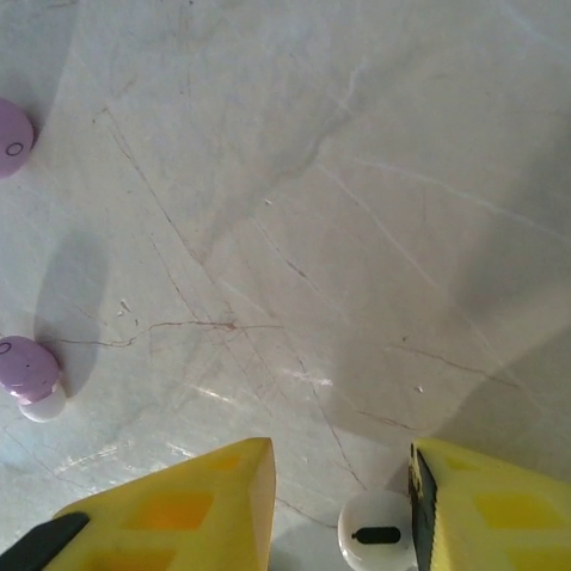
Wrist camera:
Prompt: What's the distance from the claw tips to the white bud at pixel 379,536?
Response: 0.017 m

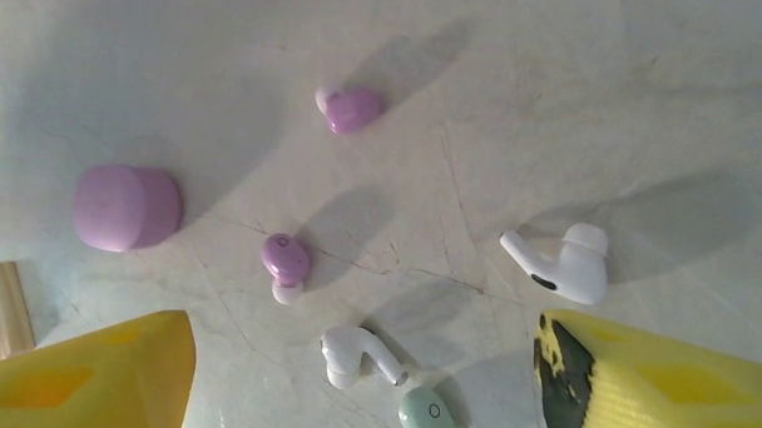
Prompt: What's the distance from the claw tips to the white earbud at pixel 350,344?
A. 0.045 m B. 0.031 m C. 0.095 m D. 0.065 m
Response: C

